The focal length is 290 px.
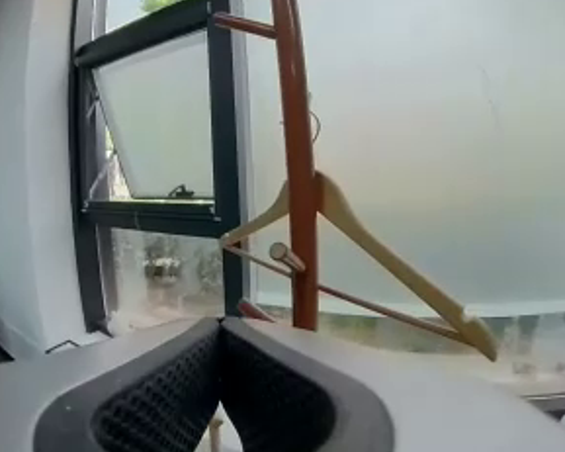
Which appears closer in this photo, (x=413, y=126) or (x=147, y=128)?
(x=413, y=126)

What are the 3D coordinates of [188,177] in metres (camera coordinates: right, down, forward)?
(-0.399, -0.203, 1.205)

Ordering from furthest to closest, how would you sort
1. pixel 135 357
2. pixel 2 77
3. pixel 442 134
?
pixel 2 77 > pixel 442 134 > pixel 135 357

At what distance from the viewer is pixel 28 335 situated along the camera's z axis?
1.255 meters

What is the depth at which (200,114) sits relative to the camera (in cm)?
110.5

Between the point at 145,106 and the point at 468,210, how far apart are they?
1.335m

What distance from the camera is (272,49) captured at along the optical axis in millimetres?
932

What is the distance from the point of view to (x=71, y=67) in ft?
3.673

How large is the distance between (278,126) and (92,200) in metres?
1.003

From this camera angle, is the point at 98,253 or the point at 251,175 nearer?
the point at 251,175

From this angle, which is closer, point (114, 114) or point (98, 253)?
point (114, 114)

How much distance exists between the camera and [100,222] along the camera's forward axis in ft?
4.154

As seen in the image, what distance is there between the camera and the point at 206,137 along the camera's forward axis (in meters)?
1.125

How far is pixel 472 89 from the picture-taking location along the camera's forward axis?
2.559ft

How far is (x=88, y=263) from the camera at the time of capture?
138.2 cm

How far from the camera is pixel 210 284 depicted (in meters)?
1.313

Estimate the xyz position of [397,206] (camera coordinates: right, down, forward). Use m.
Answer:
(0.365, -0.054, 0.936)

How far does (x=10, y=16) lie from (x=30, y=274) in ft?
4.665

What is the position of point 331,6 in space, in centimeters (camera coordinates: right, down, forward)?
(19.5, -72.4, 83.9)

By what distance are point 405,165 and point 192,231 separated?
77.0cm

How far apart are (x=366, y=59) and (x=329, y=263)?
685 mm

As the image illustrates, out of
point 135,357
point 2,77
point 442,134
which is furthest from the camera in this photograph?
point 2,77

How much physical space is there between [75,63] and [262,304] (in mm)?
1476
